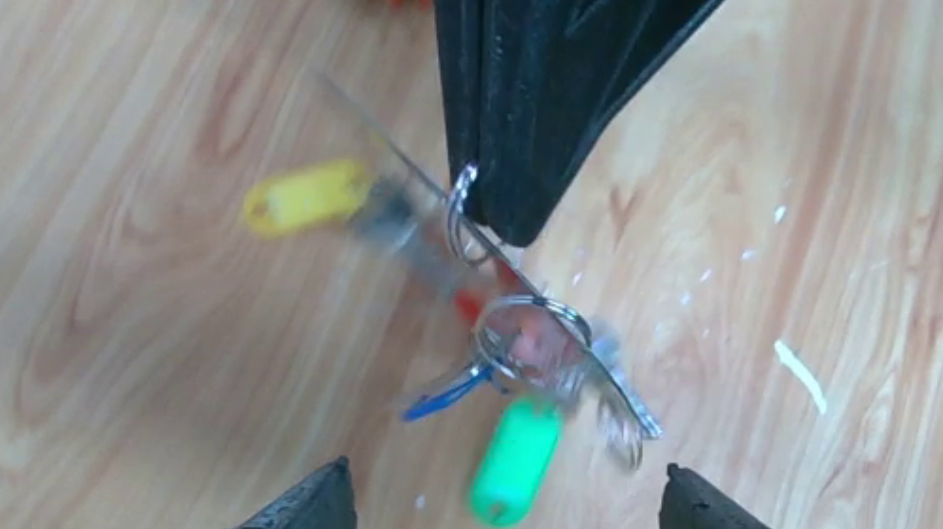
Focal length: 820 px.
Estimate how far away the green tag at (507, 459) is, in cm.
29.5
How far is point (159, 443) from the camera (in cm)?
28.6
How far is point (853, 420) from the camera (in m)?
0.33
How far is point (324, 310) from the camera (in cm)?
30.7
